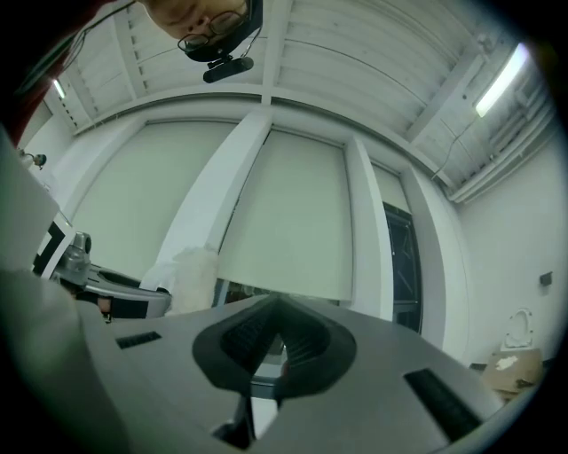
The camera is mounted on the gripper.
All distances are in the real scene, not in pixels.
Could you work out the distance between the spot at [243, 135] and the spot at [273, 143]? 33.1 cm.
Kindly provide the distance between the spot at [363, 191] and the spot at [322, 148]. 64.5 cm.
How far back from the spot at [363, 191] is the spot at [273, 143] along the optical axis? 26.9 cm.
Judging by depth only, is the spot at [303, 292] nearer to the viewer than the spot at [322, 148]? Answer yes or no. Yes.
